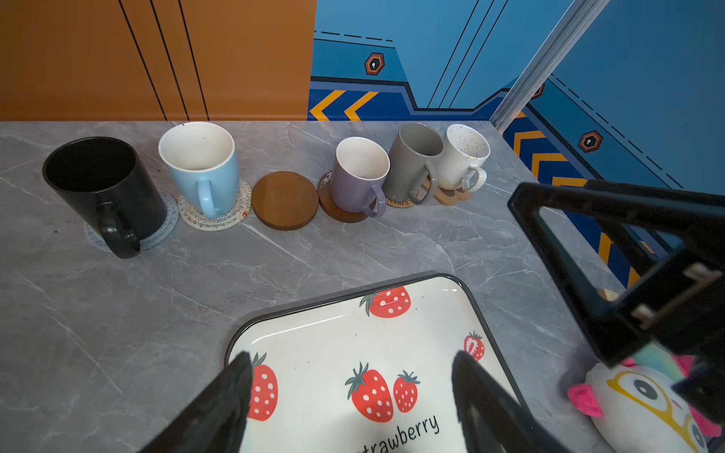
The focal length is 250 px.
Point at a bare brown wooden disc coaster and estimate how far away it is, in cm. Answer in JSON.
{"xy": [284, 201], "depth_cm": 42.1}
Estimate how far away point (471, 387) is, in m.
0.08
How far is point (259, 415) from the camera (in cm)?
27.6
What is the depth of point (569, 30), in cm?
58.9
